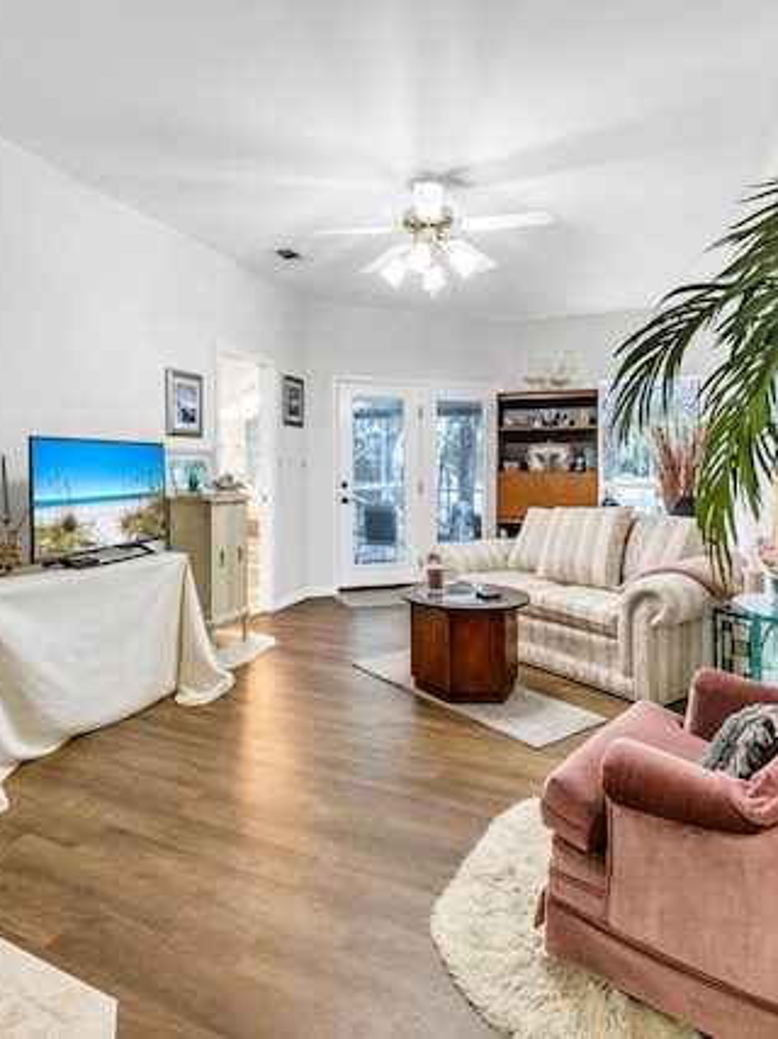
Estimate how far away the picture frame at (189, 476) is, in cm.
458.6
